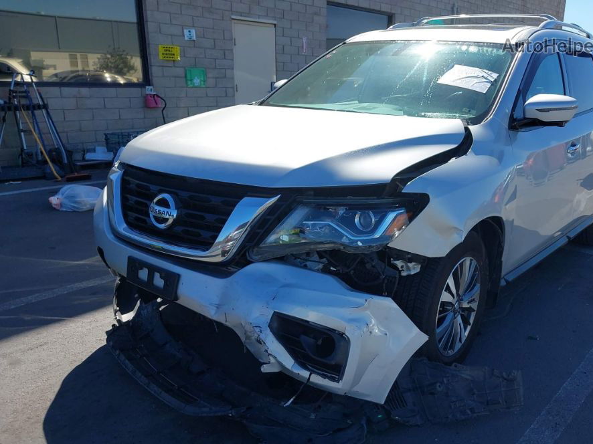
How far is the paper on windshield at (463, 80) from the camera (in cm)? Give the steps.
Opposite edges: (437, 82), (498, 74)
True size ≈ 38.5 cm
Apparent size = √((498 - 437)² + (82 - 74)²) = 62 px
Focal length ≈ 580 px
Depth = focal length · true size / apparent size = 580 · 38.5 / 62 = 360.2 cm
